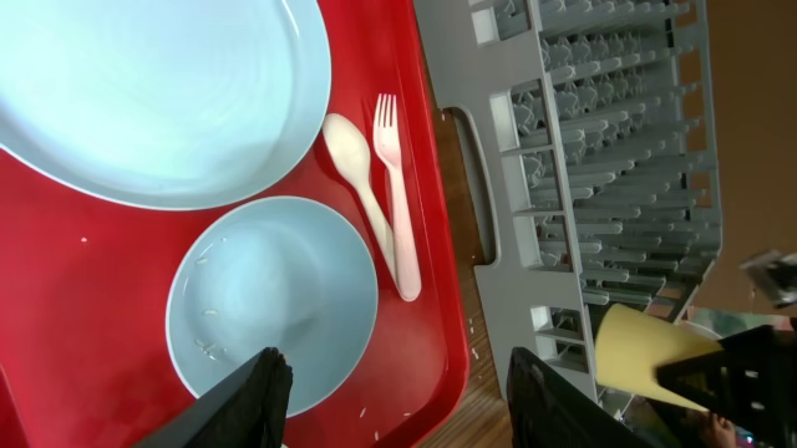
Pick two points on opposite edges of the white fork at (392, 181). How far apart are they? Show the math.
True size ≈ 16.2 cm
Opposite edges: (380, 95), (409, 300)
Size in the image = √((409 − 380)² + (300 − 95)²) = 207 px
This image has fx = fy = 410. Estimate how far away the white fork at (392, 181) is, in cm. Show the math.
Depth = focal length × true size / size in the image = 410 × 16.2 / 207 = 32.1 cm
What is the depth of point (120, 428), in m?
0.207
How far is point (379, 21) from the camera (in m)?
0.313
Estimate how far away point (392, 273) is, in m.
0.316
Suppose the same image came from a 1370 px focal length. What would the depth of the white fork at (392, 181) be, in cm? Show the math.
Depth = focal length × true size / size in the image = 1370 × 16.2 / 207 = 107.2 cm
